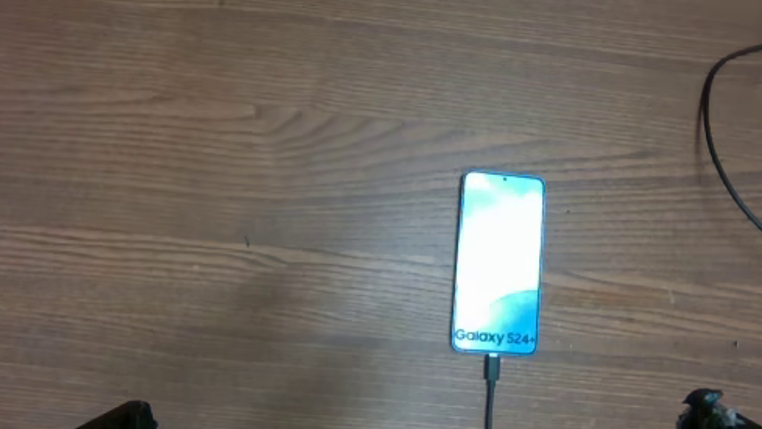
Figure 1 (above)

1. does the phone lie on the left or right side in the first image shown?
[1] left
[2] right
2
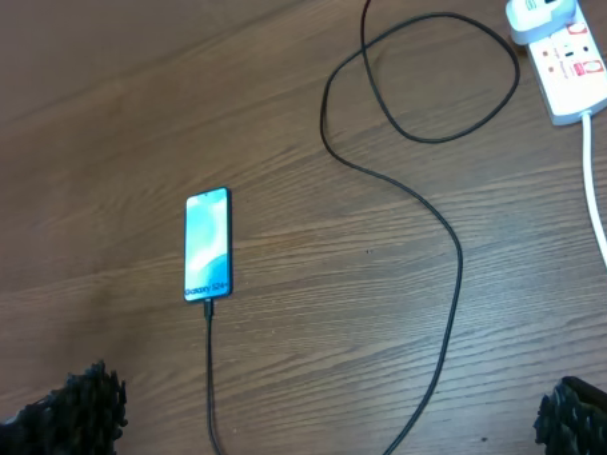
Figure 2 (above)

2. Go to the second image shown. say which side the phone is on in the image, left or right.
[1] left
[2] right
1
